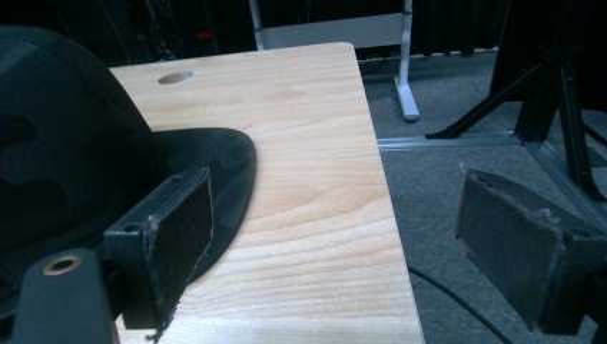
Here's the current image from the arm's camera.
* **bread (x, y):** Not in frame
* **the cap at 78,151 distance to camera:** 163 millimetres
